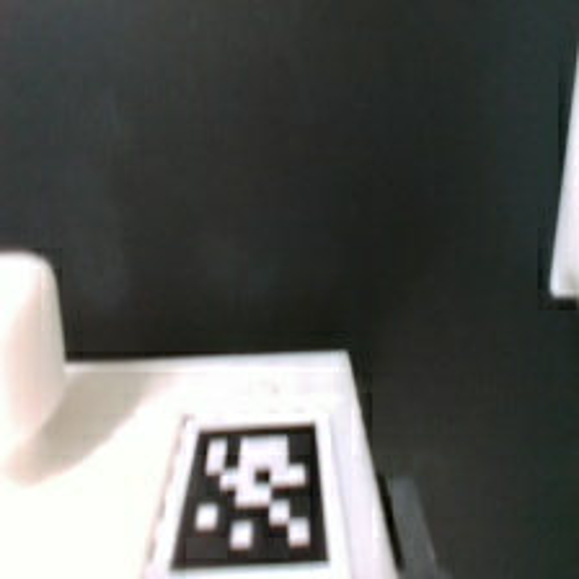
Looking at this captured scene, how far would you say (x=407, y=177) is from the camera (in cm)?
9.6

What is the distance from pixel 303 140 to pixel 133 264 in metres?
0.043

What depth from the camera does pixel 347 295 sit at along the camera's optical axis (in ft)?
0.325

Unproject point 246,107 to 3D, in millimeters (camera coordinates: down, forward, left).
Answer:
(-22, 91, 10)

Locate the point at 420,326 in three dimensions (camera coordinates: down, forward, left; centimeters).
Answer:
(0.6, 10.2, -3.1)

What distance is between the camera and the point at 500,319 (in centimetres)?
10.3

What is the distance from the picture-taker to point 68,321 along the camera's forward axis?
0.096m

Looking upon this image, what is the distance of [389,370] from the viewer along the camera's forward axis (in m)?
0.103

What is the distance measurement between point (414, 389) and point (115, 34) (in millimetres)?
84

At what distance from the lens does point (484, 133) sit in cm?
9.6

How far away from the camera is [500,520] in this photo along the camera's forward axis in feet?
0.366

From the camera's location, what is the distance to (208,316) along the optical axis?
0.098m

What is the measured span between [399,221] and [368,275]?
10 mm

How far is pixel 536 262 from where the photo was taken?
0.331 feet

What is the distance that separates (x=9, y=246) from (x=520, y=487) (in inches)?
5.18

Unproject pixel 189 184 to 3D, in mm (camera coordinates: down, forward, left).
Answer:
(-13, 93, 24)

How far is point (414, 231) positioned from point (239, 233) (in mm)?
42
